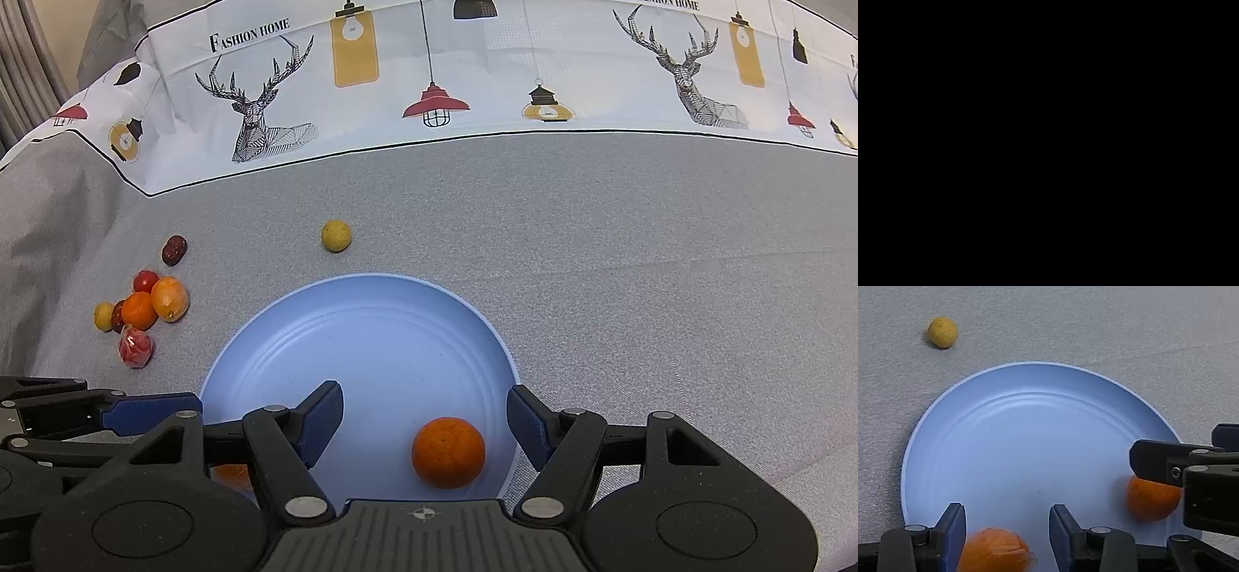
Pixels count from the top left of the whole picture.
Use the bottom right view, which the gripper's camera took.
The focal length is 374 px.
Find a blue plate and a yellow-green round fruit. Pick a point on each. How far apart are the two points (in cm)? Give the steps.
Blue plate: at (1021, 438), depth ≈ 26.5 cm
Yellow-green round fruit: at (942, 332), depth ≈ 30.8 cm
Difference across the image ≈ 11.0 cm
Depth difference = 30.8 − 26.5 = 4.3 cm
Total distance = √(difference across the image² + depth difference²) = √(11.0² + 4.3²) = 11.8 cm
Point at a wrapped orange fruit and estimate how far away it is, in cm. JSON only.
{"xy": [993, 567], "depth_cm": 17.9}
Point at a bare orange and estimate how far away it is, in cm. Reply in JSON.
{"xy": [1151, 501], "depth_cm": 22.9}
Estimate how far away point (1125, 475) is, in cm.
26.2
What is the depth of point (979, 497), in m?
0.235
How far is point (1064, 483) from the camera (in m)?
0.252
